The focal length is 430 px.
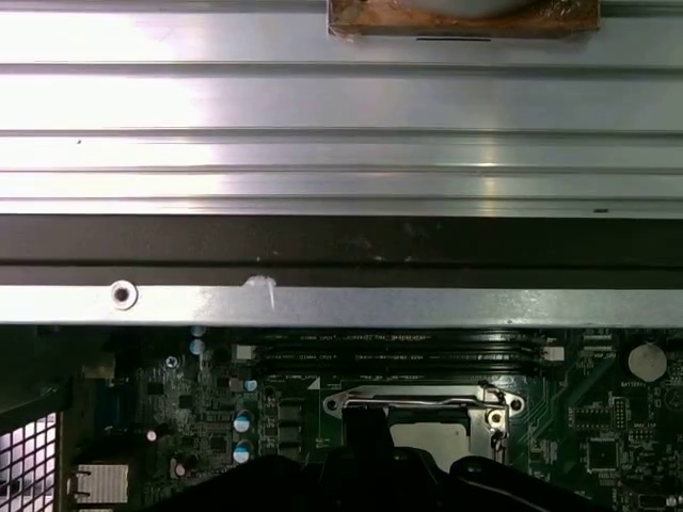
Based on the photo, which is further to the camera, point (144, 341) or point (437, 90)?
point (437, 90)

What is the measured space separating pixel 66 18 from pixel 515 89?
270 millimetres

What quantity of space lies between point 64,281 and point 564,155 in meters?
0.265

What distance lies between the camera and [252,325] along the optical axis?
0.230 feet

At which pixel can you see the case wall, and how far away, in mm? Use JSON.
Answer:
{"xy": [343, 303], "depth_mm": 70}

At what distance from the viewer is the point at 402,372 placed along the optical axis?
0.215 m

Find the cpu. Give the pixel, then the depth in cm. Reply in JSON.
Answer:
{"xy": [433, 435], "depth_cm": 20.7}

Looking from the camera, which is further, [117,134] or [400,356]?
[117,134]

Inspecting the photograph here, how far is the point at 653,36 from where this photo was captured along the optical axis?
0.826 feet

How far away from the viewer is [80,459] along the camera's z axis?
18.7 cm

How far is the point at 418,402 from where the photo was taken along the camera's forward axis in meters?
0.213

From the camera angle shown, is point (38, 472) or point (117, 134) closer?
point (38, 472)

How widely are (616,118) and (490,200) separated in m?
0.091

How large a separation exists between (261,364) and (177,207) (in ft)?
0.348

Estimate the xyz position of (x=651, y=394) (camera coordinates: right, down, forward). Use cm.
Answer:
(16.2, 7.0, 21.7)

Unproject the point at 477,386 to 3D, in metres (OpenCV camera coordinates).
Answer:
(0.070, 0.064, 0.215)

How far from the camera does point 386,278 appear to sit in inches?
2.75

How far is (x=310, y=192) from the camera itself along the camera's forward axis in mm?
249

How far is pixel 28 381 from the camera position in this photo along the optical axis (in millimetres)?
137
